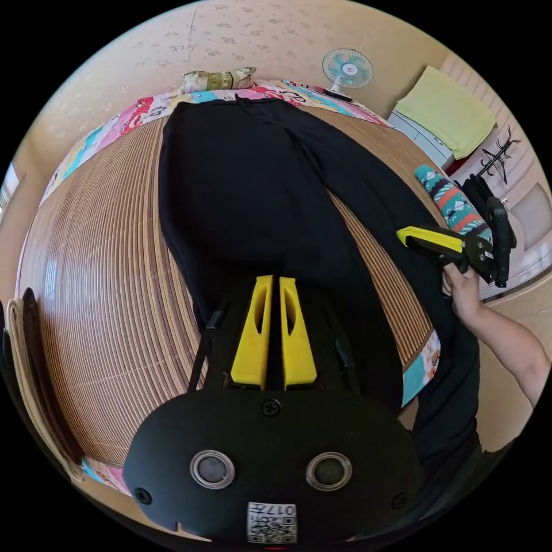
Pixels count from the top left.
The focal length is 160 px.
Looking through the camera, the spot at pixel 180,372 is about 14 cm away.
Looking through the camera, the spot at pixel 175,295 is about 17 cm away.
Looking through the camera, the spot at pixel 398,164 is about 42 cm away.
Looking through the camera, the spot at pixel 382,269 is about 23 cm away.
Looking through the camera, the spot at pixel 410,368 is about 18 cm away.
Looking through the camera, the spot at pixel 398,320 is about 21 cm away.
